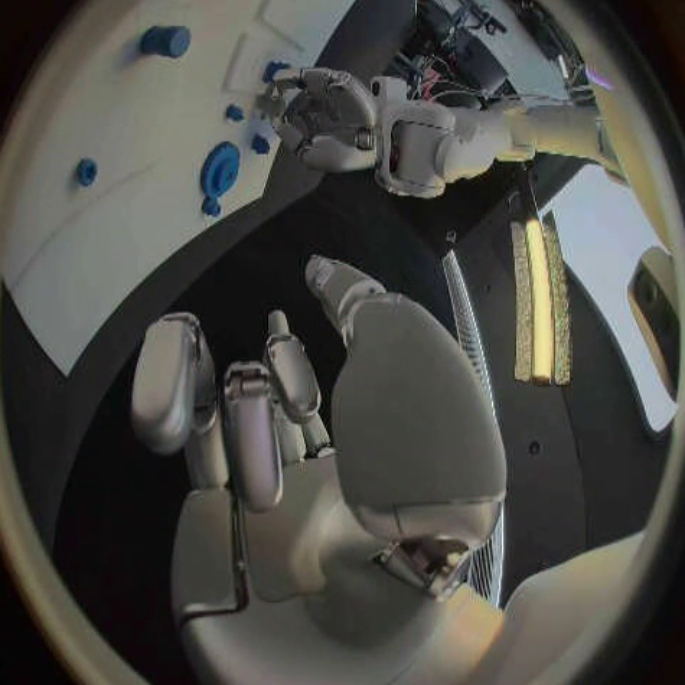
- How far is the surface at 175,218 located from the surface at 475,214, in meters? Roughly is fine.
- Approx. 3.07 m
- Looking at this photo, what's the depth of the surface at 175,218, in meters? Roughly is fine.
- Approx. 0.16 m
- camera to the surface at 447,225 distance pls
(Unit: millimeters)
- Approx. 2333 mm
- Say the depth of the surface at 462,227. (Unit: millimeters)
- Approx. 2264 mm
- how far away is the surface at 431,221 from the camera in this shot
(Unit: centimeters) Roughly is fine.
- Approx. 238 cm
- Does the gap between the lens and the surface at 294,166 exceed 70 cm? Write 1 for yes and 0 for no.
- 0
